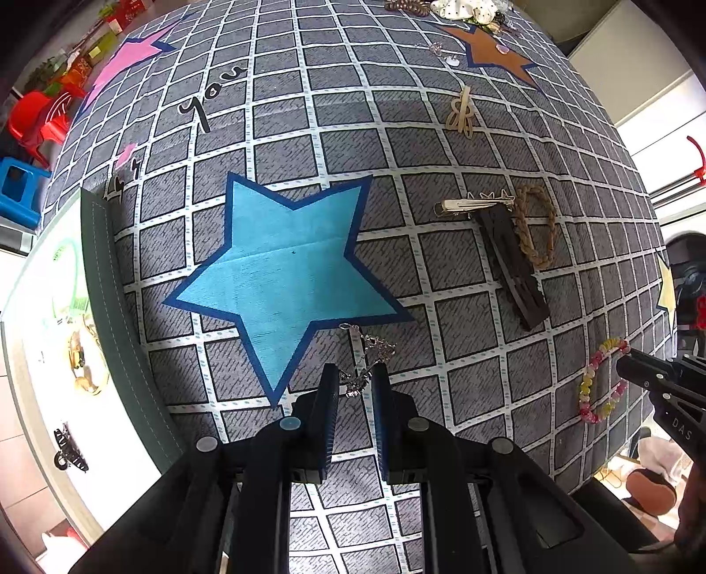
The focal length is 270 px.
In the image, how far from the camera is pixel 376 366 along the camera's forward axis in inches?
4.41

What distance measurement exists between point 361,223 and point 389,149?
2.16 inches

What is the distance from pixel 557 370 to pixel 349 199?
17.7 centimetres

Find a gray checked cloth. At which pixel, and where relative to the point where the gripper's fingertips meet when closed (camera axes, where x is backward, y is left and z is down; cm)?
[463,265], offset (-1.6, -6.2, -5.6)

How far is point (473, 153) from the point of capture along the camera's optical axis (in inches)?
6.11

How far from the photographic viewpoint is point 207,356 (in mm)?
130

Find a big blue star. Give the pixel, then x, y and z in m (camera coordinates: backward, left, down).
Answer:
[283, 274], at (-0.137, 0.038, -0.014)

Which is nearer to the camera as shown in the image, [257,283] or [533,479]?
[533,479]

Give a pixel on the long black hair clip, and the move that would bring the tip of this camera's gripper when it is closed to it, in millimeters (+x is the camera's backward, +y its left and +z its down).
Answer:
(512, 265), offset (-13, -94, -57)

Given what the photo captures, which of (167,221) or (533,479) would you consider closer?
(533,479)

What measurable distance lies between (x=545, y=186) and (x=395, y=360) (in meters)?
0.175

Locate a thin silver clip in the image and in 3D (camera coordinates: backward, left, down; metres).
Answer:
(475, 204), at (-0.143, -0.070, -0.058)

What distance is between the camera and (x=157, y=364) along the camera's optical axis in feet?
0.413

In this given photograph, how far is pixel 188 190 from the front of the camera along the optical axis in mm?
136

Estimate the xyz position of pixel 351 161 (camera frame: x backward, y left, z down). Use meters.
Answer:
(-0.146, 0.003, -0.083)

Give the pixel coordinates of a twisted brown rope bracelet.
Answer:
(536, 230)

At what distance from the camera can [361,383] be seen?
0.136 meters

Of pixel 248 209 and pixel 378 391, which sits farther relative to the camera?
pixel 248 209

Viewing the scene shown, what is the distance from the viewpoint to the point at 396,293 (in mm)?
142

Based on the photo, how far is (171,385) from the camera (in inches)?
4.95

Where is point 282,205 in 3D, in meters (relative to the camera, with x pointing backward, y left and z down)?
(-0.141, 0.041, -0.054)

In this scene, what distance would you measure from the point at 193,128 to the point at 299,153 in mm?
90
